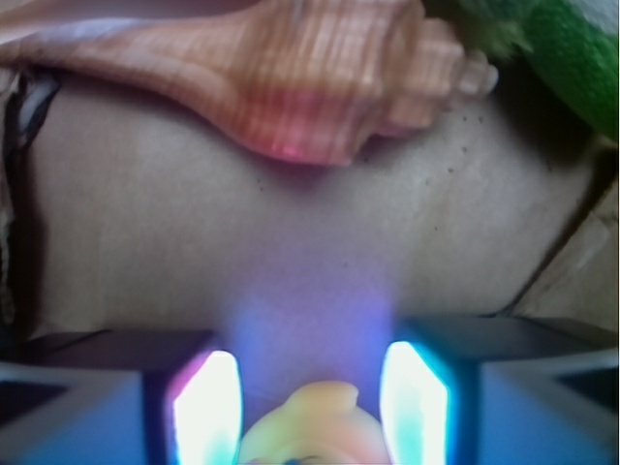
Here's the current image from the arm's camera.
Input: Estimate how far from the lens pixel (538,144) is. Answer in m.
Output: approximately 0.056m
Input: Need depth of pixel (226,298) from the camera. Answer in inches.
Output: approximately 2.5in
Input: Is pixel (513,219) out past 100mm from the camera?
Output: nope
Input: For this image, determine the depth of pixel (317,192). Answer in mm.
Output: approximately 60mm
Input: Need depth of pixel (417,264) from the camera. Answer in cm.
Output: approximately 6.1cm
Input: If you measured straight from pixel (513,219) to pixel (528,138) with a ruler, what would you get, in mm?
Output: approximately 15mm
